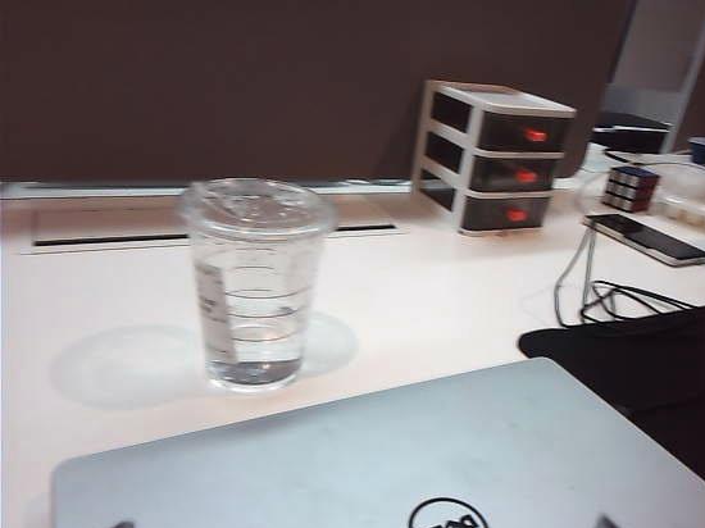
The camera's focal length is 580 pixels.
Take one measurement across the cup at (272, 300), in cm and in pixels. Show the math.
True span ≈ 13.9 cm
Opposite edges: (250, 179), (288, 383)
Span in pixels = √((288 − 250)² + (383 − 179)²) = 208 px
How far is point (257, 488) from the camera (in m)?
0.29
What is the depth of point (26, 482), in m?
0.30
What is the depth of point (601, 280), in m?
0.66
